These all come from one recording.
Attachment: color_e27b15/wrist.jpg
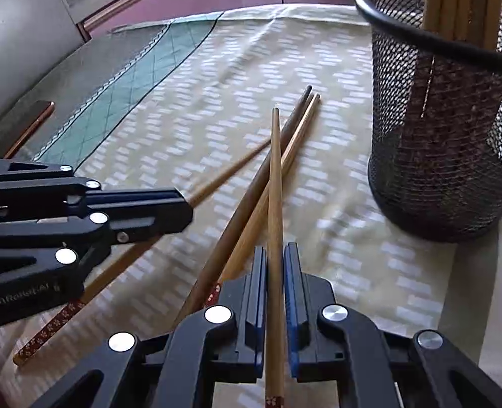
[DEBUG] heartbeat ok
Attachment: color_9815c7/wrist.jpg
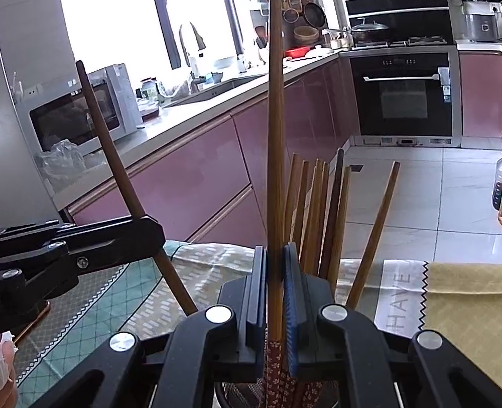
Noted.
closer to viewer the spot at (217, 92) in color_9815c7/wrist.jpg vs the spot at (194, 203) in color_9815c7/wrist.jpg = The spot at (194, 203) in color_9815c7/wrist.jpg.
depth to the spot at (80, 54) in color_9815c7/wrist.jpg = 118.7 centimeters.
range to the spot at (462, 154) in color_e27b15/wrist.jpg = 8.5 centimeters.
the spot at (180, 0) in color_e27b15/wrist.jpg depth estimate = 66.4 centimeters.
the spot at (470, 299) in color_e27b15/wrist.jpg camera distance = 10.4 centimeters.
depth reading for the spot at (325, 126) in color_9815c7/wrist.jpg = 195.5 centimeters.
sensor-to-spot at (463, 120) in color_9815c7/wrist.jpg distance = 178.6 centimeters.
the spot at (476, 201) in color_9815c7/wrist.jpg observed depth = 139.2 centimeters.
